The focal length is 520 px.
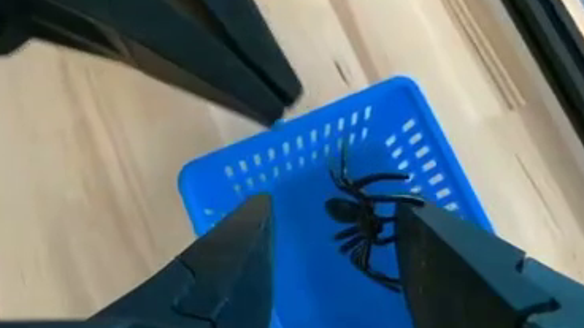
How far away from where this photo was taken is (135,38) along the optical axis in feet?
0.332

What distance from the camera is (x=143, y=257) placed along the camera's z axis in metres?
0.270

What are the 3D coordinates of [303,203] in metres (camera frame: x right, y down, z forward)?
(0.006, 0.020, 0.274)

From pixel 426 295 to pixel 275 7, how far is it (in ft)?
0.789

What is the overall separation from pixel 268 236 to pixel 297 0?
0.238m

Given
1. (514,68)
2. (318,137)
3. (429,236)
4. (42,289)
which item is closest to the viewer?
(429,236)

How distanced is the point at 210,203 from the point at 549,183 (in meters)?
0.183

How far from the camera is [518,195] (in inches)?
11.00

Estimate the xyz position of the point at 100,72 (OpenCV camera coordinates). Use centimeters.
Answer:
(-10.8, -5.2, 28.9)

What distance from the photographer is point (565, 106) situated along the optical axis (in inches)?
11.35

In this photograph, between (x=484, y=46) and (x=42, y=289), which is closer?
(x=42, y=289)

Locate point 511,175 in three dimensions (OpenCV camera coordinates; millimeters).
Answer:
(120, 6, 281)

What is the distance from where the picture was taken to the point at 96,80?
288 mm

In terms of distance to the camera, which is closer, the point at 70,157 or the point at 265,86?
the point at 265,86

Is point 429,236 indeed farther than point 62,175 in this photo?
No

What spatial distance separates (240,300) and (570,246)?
25.8 centimetres

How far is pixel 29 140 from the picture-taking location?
280mm

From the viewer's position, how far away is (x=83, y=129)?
0.925ft

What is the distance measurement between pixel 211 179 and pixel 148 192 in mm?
60

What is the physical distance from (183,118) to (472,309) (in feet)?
0.763

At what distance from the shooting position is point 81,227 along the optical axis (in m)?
0.272

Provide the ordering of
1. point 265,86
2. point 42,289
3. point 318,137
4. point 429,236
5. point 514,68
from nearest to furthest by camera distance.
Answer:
point 429,236 < point 265,86 < point 318,137 < point 42,289 < point 514,68

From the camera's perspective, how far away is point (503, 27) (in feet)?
0.979
